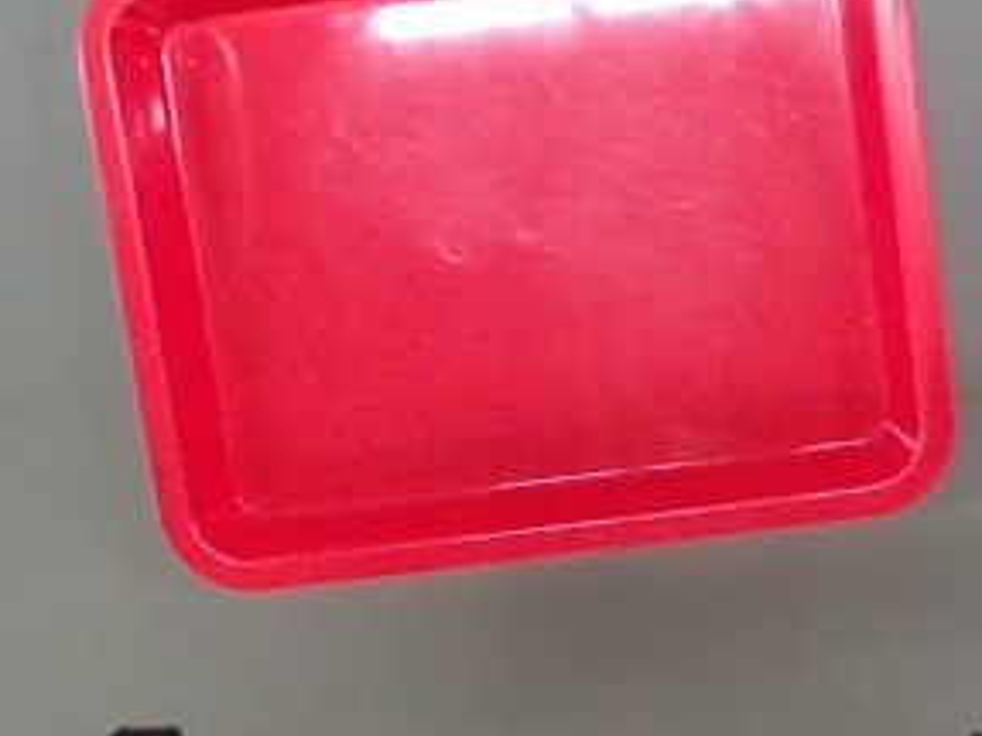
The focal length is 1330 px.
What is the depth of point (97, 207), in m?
0.57
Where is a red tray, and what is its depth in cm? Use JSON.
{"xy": [145, 285], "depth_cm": 54.2}
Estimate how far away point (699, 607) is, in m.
0.58
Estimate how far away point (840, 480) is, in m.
0.55
